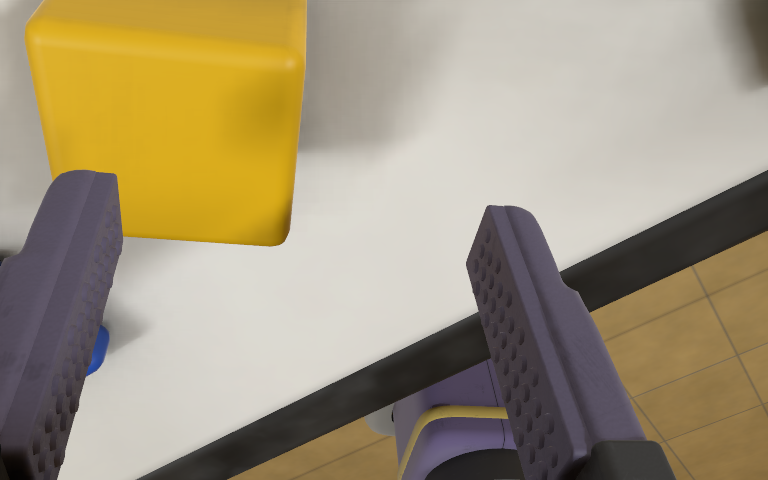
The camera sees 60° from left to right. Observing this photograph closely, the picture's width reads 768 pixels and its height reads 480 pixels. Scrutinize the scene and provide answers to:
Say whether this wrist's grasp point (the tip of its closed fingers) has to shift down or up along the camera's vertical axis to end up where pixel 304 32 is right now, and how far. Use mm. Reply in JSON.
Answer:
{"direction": "up", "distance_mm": 46}

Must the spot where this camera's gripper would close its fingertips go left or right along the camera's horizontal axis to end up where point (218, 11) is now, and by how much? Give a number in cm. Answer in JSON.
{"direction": "left", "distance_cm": 2.4}

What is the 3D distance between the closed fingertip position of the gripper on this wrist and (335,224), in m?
0.113

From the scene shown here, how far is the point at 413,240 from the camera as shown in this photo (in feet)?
0.824

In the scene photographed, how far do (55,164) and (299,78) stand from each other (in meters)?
0.063

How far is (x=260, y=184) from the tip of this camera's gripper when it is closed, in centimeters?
4.2

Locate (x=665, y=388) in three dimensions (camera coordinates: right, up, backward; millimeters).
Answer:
(797, -421, -1870)

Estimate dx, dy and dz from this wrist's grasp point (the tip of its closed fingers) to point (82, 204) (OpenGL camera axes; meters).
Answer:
(-0.034, 0.002, 0.021)

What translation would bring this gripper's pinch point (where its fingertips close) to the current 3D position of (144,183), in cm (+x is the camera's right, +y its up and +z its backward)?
(-4.4, 1.0, -3.4)

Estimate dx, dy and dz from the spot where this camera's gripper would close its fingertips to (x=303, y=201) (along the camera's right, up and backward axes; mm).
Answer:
(-14, 10, -105)

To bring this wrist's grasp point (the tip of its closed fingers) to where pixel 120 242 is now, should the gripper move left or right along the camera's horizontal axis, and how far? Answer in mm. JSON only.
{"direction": "left", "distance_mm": 33}

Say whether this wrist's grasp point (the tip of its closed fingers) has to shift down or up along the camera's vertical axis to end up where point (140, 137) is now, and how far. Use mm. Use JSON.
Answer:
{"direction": "up", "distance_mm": 20}

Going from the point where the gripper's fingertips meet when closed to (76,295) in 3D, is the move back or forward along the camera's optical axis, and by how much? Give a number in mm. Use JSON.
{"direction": "back", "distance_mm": 34}

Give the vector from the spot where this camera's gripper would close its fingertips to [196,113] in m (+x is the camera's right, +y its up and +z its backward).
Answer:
(-0.028, 0.025, -0.022)

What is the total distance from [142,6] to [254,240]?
0.064m

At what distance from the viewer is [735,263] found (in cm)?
154.5

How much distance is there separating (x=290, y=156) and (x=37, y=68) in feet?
0.190

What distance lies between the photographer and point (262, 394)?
0.308 metres

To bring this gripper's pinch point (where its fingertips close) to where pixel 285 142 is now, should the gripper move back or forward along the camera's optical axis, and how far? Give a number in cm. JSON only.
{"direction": "forward", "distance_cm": 3.0}

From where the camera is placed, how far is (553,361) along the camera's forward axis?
103 mm
